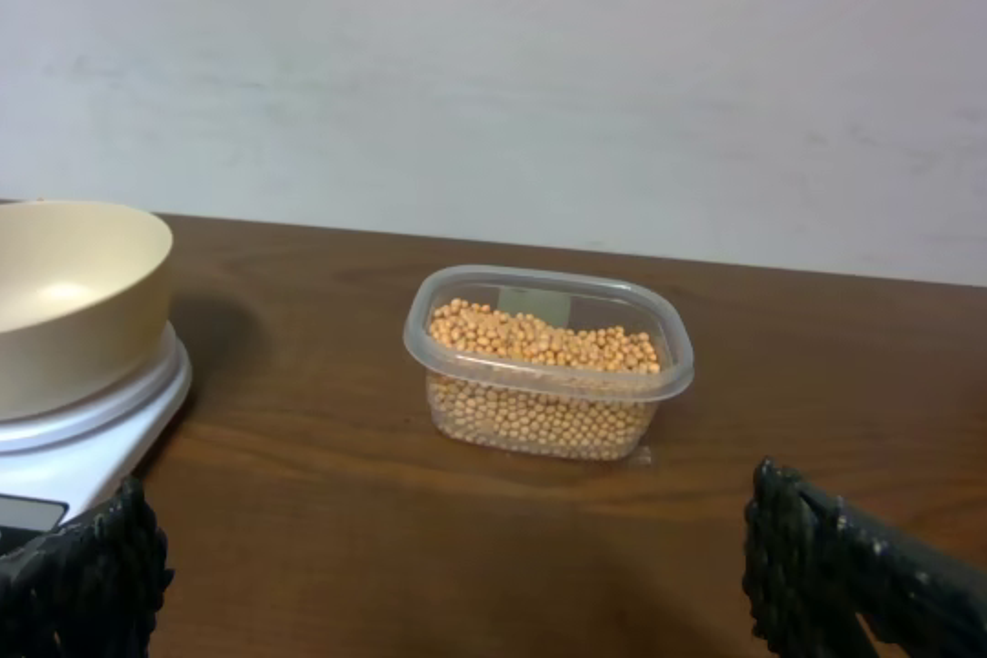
How far across, left or right, is the bowl at (x=17, y=289) from the jaws? Reply in plain English.
0.270 m to the left to line up with the bowl at (x=17, y=289).
Along the approach axis only, how far from the fingertips to the bowl at (x=17, y=289)? Reply in plain English.
Something like 0.274 m.
